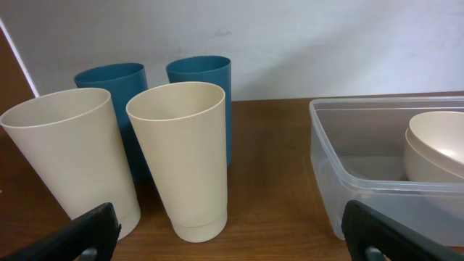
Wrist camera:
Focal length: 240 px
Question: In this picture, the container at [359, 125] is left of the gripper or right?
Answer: Right, as far as I can tell.

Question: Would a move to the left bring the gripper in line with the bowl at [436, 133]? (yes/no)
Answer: no

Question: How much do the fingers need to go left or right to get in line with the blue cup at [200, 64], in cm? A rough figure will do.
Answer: 5cm left or so.

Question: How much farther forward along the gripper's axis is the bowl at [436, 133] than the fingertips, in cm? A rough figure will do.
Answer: 23cm along the approach axis.

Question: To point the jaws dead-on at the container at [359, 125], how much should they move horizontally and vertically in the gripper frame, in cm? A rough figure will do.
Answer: It's 20cm right and 8cm down in the gripper's frame.

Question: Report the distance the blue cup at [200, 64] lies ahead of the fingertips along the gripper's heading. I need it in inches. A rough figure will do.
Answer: 11in more.

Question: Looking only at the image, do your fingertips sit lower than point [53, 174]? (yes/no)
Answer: Yes.

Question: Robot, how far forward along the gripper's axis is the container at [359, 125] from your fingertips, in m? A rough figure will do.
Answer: I'd say 0.26m.

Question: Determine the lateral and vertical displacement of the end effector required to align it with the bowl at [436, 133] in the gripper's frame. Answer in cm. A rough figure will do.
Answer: The sideways and vertical offset from the gripper's axis to the bowl at [436, 133] is 30cm right and 8cm down.

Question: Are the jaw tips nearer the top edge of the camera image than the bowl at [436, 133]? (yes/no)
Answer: No.

